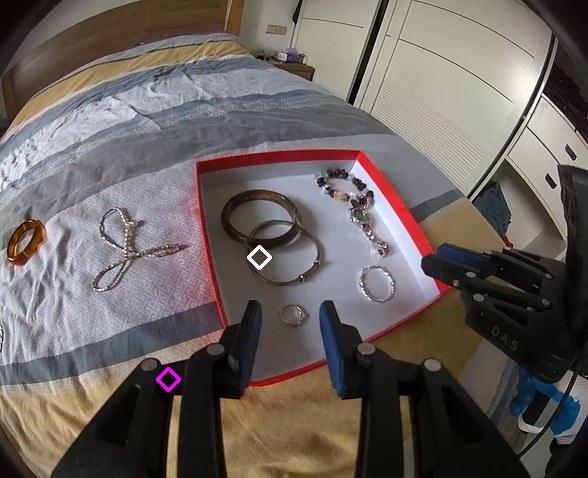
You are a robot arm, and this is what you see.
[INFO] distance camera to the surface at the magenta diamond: 63 millimeters
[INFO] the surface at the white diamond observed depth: 202 millimeters
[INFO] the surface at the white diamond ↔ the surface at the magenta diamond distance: 145 millimeters
